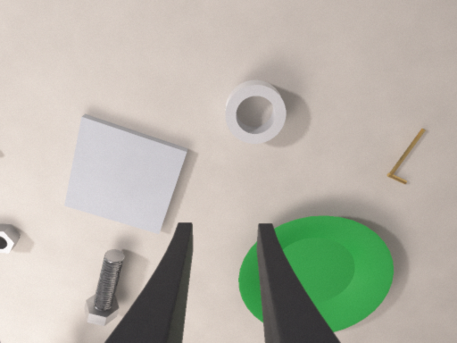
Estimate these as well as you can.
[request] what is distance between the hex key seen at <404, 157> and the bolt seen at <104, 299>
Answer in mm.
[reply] Around 324 mm, point to point.
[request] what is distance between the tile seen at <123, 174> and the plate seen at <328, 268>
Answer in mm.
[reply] Around 229 mm, point to point.
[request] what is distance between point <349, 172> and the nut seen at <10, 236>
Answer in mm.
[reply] Around 334 mm, point to point.
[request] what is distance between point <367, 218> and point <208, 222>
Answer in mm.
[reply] Around 157 mm, point to point.
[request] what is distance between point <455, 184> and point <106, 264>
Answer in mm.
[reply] Around 344 mm, point to point.
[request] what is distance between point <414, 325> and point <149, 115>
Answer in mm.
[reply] Around 378 mm, point to point.
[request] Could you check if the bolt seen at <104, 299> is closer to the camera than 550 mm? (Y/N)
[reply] Y
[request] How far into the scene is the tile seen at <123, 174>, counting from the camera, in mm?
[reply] The depth is 331 mm.
